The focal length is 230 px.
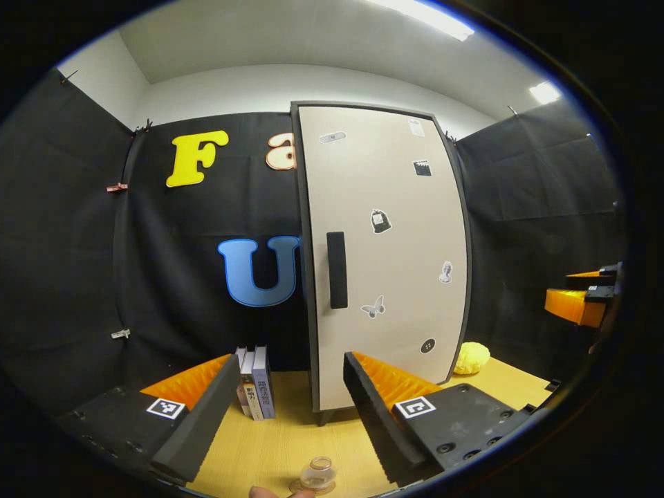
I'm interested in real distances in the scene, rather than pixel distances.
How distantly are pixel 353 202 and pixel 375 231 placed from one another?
0.242 feet

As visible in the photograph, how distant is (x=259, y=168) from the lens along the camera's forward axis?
0.848m

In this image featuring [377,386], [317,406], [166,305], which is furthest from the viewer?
[166,305]

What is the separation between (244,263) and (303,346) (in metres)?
0.467

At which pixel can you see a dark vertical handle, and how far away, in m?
(337, 269), 0.372 m

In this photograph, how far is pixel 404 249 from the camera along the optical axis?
1.375ft

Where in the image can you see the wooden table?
[278,443]

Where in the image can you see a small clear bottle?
(318, 473)

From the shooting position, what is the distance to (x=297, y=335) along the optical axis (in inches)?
33.04

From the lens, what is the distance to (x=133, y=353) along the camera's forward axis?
0.561 m

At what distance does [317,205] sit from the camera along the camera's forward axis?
403 millimetres

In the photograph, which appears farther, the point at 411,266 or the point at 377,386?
the point at 411,266

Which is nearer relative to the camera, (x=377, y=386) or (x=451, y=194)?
(x=377, y=386)

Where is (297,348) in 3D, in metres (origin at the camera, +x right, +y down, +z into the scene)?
(-0.128, 0.479, 0.837)

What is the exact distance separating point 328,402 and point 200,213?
2.835ft

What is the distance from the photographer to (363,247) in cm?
40.9

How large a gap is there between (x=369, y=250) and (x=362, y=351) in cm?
22.9

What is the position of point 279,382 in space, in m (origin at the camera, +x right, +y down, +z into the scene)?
(-0.179, 0.603, 0.708)

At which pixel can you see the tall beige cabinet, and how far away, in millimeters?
(381,256), 413 millimeters

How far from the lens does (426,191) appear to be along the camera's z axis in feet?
1.412

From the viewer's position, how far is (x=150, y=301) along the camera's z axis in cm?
67.2
